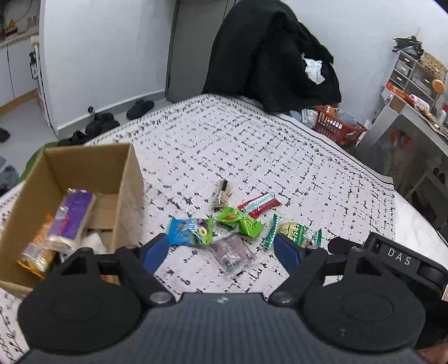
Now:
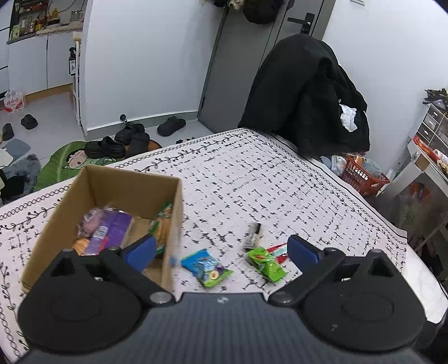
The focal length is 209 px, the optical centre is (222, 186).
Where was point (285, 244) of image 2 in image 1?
[257, 199]
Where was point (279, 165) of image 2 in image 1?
[244, 123]
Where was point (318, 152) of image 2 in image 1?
[286, 107]
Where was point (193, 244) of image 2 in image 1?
[158, 212]
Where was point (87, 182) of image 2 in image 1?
[48, 168]
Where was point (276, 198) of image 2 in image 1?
[243, 155]
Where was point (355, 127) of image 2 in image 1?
[322, 79]
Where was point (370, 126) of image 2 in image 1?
[339, 78]
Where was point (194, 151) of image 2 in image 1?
[154, 122]
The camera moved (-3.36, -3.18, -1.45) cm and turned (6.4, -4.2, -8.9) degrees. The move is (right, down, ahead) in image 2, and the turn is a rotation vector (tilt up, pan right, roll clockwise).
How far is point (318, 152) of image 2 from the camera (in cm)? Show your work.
In image 1: (286, 107)
Lens distortion: too large to triangulate
Depth ≈ 58.1 cm
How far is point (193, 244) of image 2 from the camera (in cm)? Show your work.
In image 1: (158, 212)
Lens distortion: small
Corrected for the turn = (158, 212) rotated by (-6.4, 4.2, 8.9) degrees = (168, 226)
Parallax in x = 168 - 193 = -25 px
Pixels from centre = 168 - 222 = -54 px
Depth = (focal length * move right - pixels from centre * move ahead) / parallax = (209 * (-3.36) - (-54) * (-1.45)) / (-25) = (-702.24 - 78.3) / (-25) = -780.54 / (-25) = 31.2 cm
